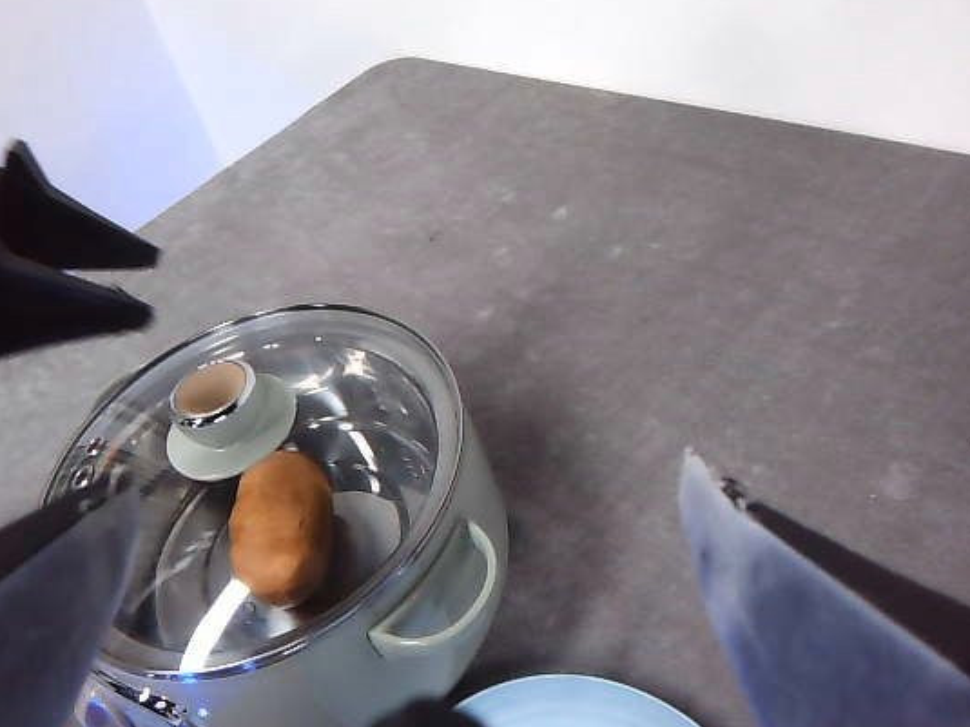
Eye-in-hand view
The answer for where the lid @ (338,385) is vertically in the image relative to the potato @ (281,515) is up.
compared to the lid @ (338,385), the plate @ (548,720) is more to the right in this shot.
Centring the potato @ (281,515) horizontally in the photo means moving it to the right.
